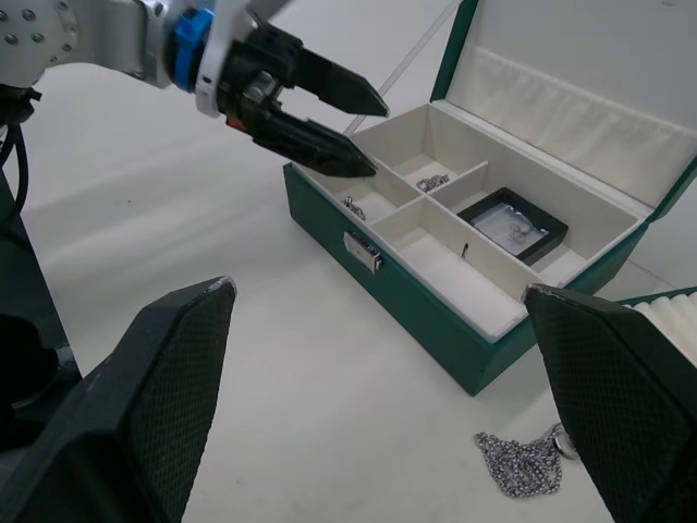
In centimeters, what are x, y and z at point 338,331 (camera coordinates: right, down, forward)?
(-0.7, 5.1, 30.2)

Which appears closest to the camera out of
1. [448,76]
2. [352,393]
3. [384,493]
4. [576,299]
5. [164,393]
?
[164,393]

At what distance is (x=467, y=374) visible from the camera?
256mm

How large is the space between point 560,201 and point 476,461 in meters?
0.210

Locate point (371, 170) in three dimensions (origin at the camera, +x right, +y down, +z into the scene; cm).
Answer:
(1.7, -6.3, 30.0)

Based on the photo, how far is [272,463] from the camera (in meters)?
0.242

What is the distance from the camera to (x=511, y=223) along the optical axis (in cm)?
34.9

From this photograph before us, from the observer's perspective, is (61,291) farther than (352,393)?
Yes

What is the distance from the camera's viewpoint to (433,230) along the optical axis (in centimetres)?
35.2

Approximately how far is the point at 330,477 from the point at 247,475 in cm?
4.7

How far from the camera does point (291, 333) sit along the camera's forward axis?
30.1 centimetres

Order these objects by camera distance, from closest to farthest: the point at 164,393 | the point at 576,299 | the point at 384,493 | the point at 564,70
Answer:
the point at 164,393
the point at 576,299
the point at 384,493
the point at 564,70

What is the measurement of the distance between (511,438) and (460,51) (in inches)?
12.94

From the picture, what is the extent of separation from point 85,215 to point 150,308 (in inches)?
14.98

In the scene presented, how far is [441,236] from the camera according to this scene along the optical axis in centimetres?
34.8

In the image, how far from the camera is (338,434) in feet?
0.826

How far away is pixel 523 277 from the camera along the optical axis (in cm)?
29.9

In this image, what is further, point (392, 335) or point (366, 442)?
point (392, 335)

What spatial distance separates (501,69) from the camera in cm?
36.3

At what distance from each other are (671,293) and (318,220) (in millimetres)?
257

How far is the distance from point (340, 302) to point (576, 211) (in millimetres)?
195

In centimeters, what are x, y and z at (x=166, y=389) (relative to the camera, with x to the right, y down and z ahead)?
(-2.8, 2.0, 6.5)

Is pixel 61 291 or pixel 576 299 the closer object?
pixel 576 299
